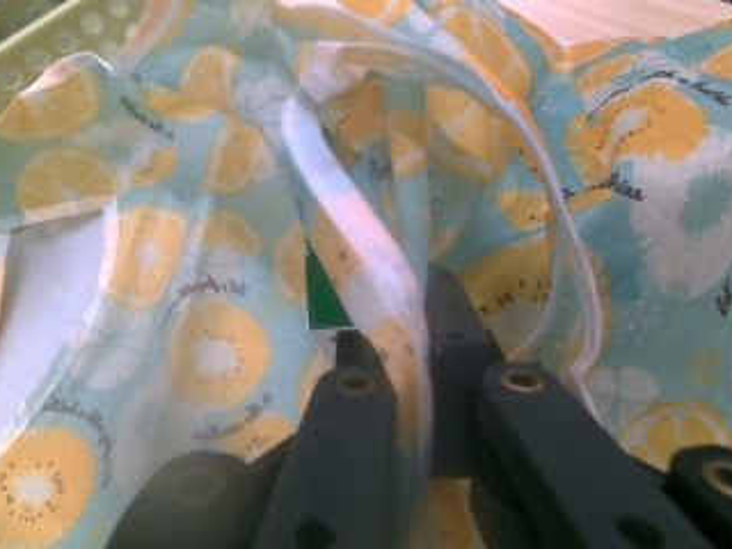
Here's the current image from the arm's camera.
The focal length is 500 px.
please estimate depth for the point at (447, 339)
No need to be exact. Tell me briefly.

I'd say 0.08 m.

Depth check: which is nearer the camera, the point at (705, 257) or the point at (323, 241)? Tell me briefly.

The point at (323, 241).

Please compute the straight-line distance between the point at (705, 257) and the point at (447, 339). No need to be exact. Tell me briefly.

Roughly 0.12 m in a straight line.

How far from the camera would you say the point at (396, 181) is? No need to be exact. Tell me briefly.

0.13 m, roughly.

